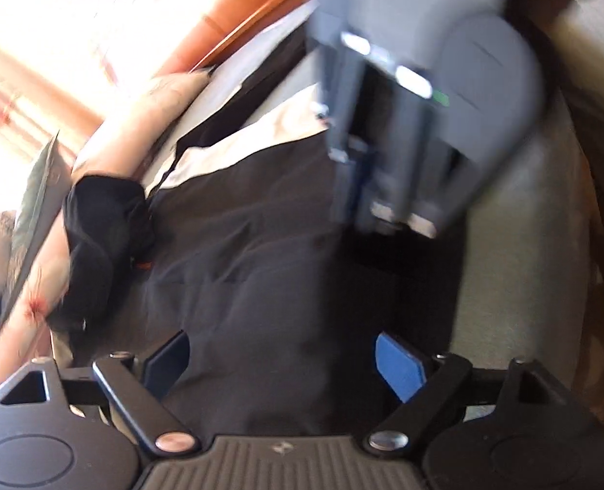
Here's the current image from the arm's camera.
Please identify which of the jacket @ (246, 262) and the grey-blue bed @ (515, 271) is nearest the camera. grey-blue bed
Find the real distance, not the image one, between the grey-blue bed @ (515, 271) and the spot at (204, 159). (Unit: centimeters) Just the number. 40.6
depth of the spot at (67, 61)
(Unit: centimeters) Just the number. 172.7
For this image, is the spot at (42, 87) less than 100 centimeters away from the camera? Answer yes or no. No
